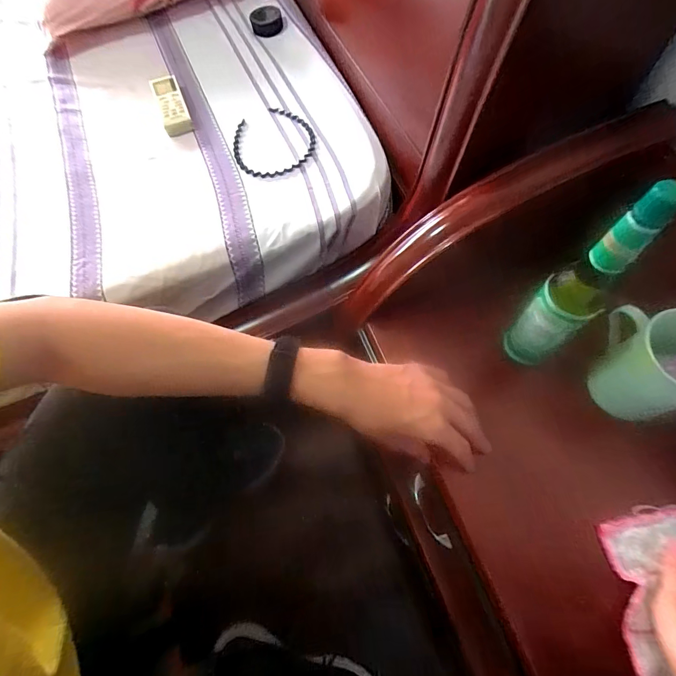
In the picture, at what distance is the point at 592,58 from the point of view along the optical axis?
1.471 feet

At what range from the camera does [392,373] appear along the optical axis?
0.362 metres

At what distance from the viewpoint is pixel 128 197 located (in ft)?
2.121

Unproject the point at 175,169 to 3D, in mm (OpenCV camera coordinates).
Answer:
(-255, -263, 600)

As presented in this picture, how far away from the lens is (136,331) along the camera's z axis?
0.301m

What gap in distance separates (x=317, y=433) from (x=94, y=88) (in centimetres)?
79.7

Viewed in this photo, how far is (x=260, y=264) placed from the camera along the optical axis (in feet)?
1.702

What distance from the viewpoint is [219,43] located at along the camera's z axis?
0.720m

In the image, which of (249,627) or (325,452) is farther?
(325,452)

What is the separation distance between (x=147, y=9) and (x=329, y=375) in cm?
83.7

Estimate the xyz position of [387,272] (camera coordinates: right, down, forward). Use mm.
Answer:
(58, -77, 449)

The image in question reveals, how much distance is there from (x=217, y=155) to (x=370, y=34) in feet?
2.752

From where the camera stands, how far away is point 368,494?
0.943 m

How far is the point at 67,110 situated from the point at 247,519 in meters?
0.877

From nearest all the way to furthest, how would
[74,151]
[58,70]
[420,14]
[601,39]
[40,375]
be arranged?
1. [40,375]
2. [601,39]
3. [74,151]
4. [58,70]
5. [420,14]

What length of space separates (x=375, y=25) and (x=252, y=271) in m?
0.956

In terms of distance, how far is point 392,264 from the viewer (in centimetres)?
44.4

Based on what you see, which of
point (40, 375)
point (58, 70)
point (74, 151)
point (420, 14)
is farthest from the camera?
point (420, 14)

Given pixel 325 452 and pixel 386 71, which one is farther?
pixel 386 71

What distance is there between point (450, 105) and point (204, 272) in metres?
0.350

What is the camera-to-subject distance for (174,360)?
31.2 cm

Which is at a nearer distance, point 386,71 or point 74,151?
point 74,151

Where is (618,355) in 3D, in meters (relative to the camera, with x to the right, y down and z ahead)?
(0.282, 0.017, 0.384)
